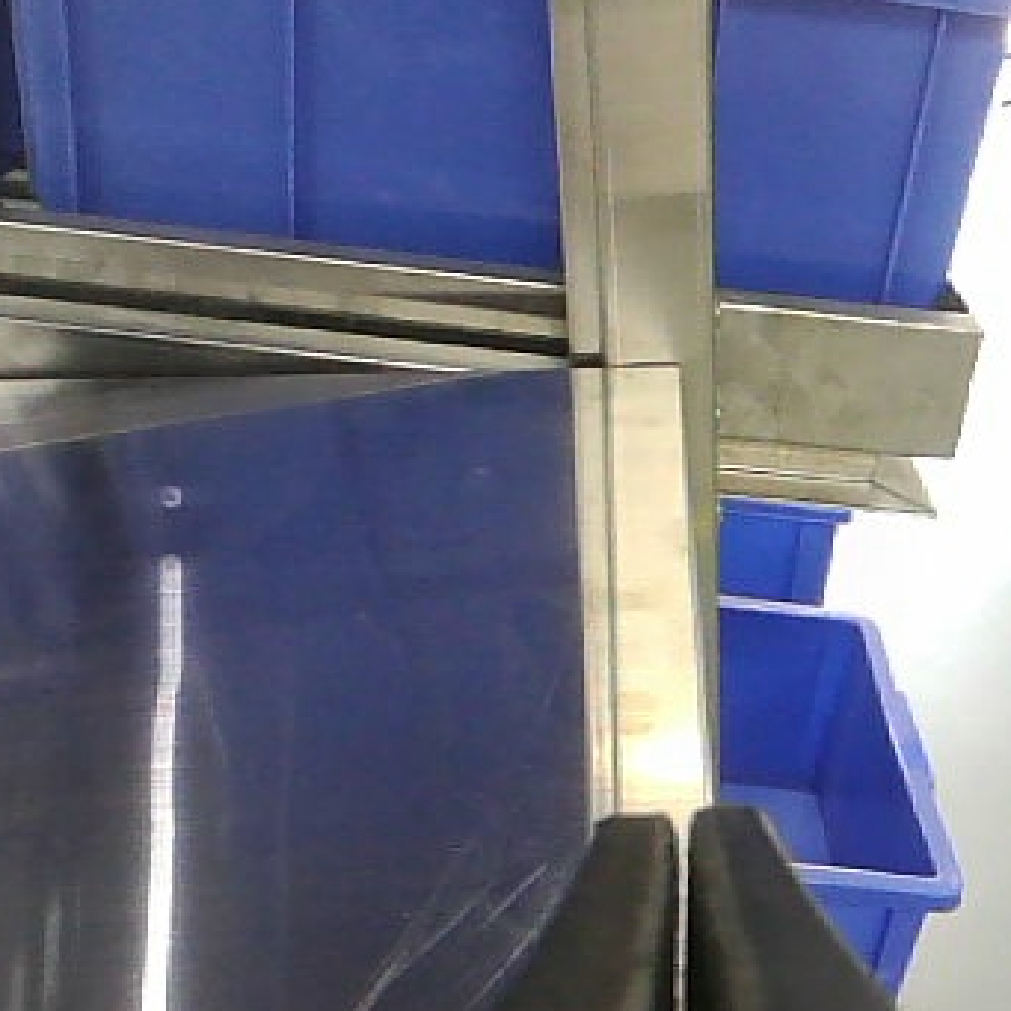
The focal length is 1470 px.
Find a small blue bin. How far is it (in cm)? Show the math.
Pixel: (828, 781)
Endpoints: (768, 604), (898, 992)
Apparent size = √((898 - 768)² + (992 - 604)²) = 409 px
Physical size ≈ 33.4 cm
Distance = focal length × physical size / apparent size = 1470 × 33.4 / 409 = 120.0 cm
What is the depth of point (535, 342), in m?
0.681
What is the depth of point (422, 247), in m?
0.724
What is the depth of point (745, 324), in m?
0.706
